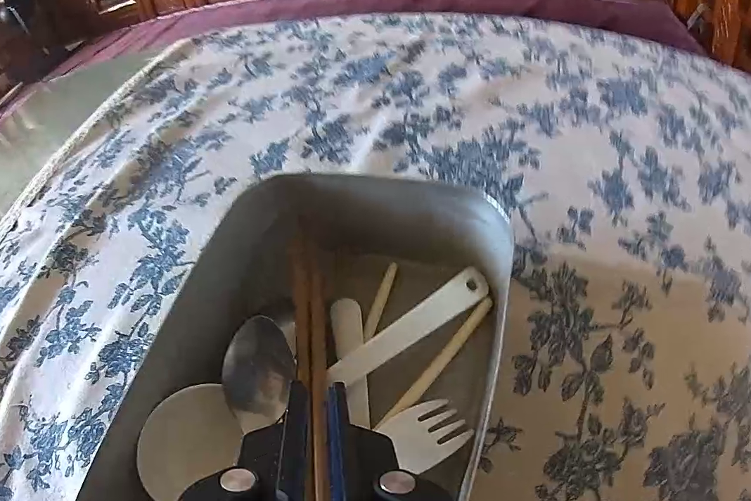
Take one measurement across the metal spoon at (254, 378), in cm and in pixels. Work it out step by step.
Physical size ≈ 4.0 cm
Opposite edges: (239, 418), (277, 324)
Size in the image = sqrt((277 - 239)^2 + (418 - 324)^2) = 101 px
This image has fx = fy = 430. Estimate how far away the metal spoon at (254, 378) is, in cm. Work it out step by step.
Depth = focal length * physical size / size in the image = 430 * 4.0 / 101 = 17.0 cm
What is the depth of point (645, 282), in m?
0.18
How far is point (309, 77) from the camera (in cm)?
36.9
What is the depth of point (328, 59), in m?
0.38
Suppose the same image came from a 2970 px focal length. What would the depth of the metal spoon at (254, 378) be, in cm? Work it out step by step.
Depth = focal length * physical size / size in the image = 2970 * 4.0 / 101 = 117.6 cm
